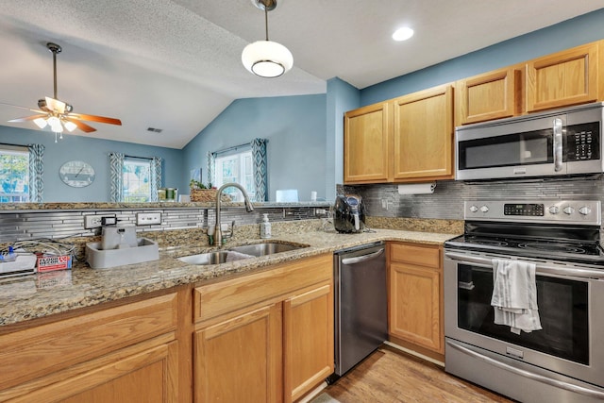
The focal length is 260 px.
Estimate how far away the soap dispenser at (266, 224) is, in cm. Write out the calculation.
Opposite edges: (265, 213), (265, 238)
True size ~ 18.8 cm
Size in pixels = 238 - 213 = 25 px
Depth = focal length * true size / size in pixels = 260 * 18.8 / 25 = 195.5 cm
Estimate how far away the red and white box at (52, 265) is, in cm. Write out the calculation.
Opposite edges: (36, 264), (72, 263)
True size ~ 14.4 cm
Size in pixels = sqrt((72 - 36)**2 + (264 - 263)**2) = 36 px
Depth = focal length * true size / size in pixels = 260 * 14.4 / 36 = 104.0 cm
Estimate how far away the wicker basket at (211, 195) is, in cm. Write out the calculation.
Opposite edges: (189, 196), (231, 196)
True size ~ 30.6 cm
Size in pixels = 231 - 189 = 42 px
Depth = focal length * true size / size in pixels = 260 * 30.6 / 42 = 189.4 cm
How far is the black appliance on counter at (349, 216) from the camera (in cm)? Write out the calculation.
Opposite edges: (349, 194), (349, 233)
True size ~ 33.5 cm
Size in pixels = 233 - 194 = 39 px
Depth = focal length * true size / size in pixels = 260 * 33.5 / 39 = 223.3 cm
